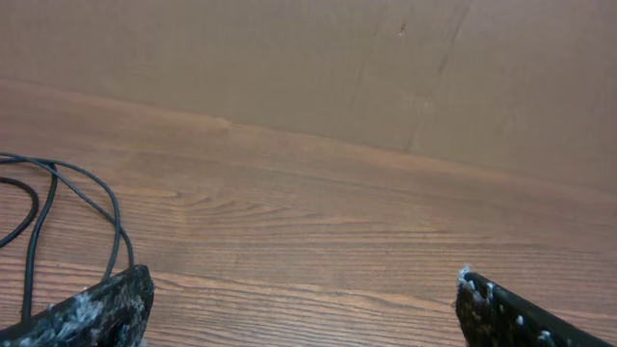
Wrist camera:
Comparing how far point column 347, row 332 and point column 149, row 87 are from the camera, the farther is point column 149, row 87.
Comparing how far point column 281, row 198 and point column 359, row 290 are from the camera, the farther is point column 281, row 198.
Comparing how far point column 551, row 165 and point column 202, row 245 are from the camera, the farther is point column 551, row 165.
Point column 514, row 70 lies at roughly 0.594 m from the camera.
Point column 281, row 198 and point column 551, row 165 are 0.664 m apart.
